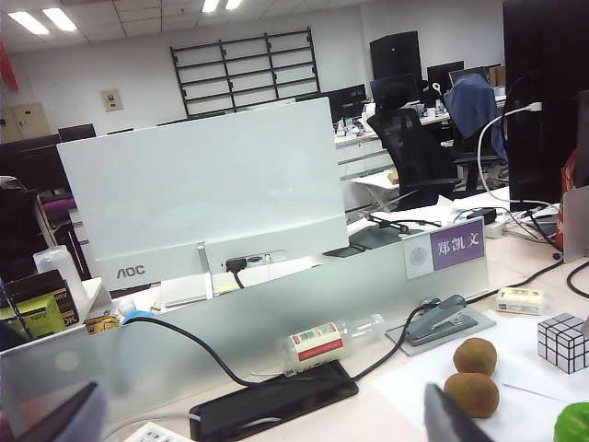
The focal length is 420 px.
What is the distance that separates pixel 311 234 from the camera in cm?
88.5

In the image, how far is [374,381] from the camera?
2.230 ft

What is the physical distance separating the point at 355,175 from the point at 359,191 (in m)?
0.186

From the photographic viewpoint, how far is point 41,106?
6.330m

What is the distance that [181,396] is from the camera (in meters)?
0.738

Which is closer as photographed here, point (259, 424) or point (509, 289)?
point (259, 424)

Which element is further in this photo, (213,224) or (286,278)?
(213,224)

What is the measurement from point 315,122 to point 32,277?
2.134ft

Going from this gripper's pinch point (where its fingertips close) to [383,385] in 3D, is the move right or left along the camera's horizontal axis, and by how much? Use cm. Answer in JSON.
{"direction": "right", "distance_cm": 13.8}

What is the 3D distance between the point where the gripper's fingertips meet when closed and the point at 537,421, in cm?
59.2

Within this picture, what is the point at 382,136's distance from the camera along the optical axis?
2.336 metres

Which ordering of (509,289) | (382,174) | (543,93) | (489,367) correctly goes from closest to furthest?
1. (489,367)
2. (509,289)
3. (543,93)
4. (382,174)

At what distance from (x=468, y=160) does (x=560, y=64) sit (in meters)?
2.033

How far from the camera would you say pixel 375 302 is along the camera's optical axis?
809 mm

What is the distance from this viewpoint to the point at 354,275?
78.2 cm

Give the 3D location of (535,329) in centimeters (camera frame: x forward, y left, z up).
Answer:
(73.0, -40.4, -18.6)

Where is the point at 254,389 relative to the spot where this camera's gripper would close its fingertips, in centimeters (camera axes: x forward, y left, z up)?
(61.2, 7.2, -24.4)

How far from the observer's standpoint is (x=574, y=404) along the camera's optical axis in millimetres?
473

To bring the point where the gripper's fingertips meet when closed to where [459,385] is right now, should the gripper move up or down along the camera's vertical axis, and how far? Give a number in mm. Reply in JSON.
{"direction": "down", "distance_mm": 184}

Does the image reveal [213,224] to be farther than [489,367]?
Yes

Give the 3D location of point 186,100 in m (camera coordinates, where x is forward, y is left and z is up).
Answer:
(6.581, 1.823, 1.904)

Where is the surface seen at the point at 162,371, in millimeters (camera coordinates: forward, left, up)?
(717, 239, -255)

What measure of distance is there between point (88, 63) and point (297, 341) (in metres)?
6.962

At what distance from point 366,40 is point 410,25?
0.737m

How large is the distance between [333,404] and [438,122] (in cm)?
447.0

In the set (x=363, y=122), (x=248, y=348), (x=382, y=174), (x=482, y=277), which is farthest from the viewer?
(x=363, y=122)

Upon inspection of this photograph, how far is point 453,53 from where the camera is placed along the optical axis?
6.728 meters
